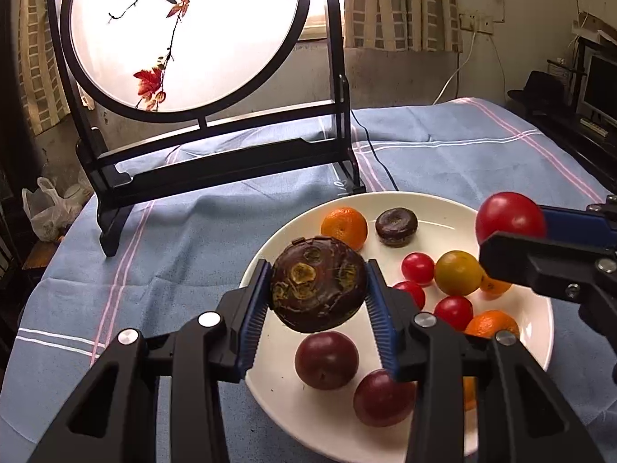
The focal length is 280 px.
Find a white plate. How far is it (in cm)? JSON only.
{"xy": [321, 420], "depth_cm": 13.5}
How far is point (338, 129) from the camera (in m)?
0.34
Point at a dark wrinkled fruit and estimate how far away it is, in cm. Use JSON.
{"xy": [319, 276], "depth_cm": 10.4}
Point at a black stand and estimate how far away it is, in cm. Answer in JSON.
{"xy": [118, 192], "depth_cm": 32.5}
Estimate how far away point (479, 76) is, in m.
0.97
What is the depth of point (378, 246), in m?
0.27
